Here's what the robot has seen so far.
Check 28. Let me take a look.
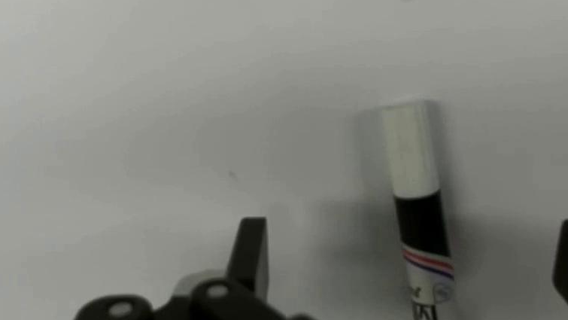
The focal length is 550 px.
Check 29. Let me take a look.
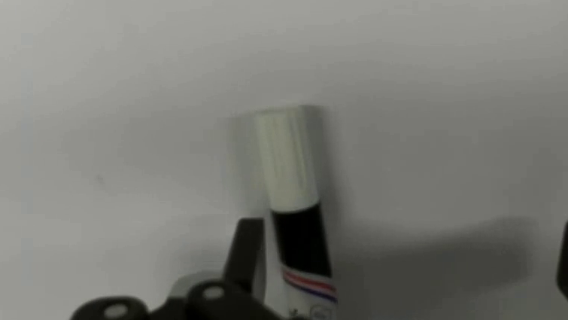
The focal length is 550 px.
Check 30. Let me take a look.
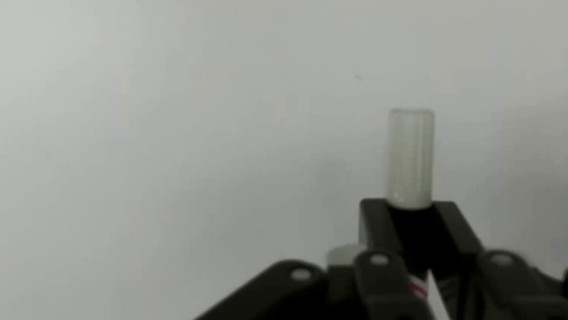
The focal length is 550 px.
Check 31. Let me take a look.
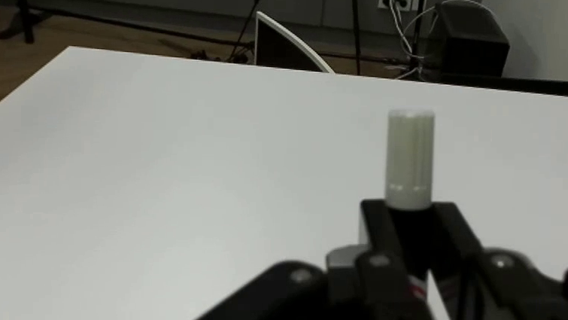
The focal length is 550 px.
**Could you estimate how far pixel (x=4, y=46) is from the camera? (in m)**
2.913m

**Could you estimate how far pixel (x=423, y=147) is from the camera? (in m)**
0.181m

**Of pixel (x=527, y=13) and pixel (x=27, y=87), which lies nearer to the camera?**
Pixel (x=27, y=87)

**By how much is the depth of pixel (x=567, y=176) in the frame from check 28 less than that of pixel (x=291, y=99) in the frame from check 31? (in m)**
0.578m

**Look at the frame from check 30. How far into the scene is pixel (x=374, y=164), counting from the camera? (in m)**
0.261m

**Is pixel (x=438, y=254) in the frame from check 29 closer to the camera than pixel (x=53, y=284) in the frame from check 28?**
Yes

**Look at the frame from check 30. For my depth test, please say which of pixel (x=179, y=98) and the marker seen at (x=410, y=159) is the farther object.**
Pixel (x=179, y=98)

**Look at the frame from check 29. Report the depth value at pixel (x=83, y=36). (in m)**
0.170m

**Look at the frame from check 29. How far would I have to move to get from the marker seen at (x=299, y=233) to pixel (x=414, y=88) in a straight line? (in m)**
0.055m

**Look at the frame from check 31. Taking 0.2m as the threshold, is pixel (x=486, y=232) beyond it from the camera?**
Yes

